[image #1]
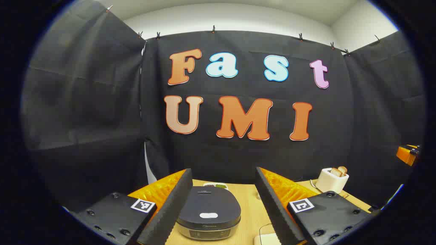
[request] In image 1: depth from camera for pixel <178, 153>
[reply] 985 mm
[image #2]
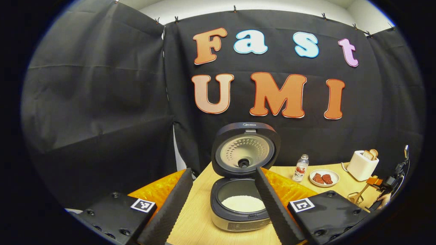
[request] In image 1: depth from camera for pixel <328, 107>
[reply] 788 mm
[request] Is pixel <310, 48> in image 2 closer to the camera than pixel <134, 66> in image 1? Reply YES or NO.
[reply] YES
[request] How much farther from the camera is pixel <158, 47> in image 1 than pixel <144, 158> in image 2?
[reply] 173 mm
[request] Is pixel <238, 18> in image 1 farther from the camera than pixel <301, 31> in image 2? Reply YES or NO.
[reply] YES
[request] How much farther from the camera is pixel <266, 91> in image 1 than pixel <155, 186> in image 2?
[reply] 750 mm
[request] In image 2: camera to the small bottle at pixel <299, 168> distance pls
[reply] 553 mm
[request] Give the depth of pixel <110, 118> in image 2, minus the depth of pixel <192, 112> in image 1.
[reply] -397 mm
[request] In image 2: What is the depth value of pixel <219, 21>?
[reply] 769 mm
